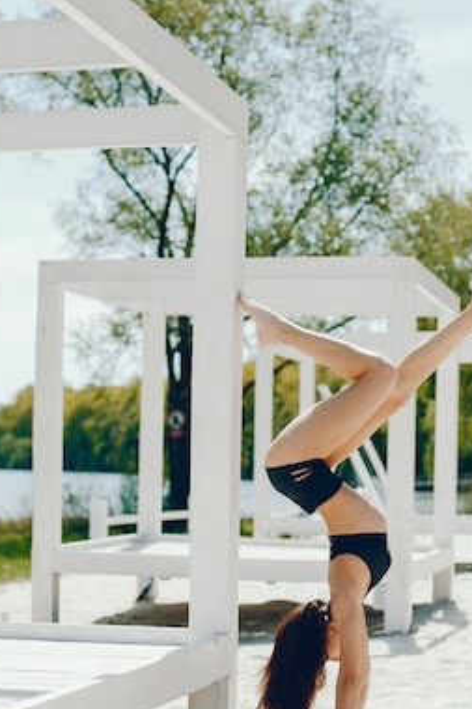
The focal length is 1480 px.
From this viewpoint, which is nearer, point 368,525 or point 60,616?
point 368,525

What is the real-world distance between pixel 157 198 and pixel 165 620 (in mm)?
15272

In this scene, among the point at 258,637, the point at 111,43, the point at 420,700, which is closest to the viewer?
the point at 111,43

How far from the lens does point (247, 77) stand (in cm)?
2657

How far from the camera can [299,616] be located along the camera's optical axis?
575 centimetres

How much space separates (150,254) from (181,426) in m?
3.41

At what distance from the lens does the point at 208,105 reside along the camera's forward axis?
19.0 feet

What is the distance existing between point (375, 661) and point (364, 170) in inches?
749

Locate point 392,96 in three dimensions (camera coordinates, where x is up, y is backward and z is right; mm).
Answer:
(4774, -27329, 2896)

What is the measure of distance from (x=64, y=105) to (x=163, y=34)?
21771 millimetres

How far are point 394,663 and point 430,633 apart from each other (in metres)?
1.43

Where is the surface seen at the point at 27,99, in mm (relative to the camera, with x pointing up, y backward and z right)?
(4497, -26280, -3688)

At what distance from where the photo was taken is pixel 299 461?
5796 millimetres

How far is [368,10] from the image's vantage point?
2747 cm

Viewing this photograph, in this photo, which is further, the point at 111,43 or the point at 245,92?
the point at 245,92

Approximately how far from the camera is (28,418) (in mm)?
44014

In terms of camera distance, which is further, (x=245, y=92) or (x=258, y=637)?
(x=245, y=92)

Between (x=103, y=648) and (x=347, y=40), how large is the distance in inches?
894

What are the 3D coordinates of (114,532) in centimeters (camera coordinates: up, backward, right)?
(-277, -2300, -188)

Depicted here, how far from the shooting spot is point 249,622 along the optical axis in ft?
37.3

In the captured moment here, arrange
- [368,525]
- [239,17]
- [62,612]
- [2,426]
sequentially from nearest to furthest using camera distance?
[368,525]
[62,612]
[239,17]
[2,426]

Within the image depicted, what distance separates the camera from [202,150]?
20.2 ft

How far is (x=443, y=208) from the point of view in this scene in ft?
93.5
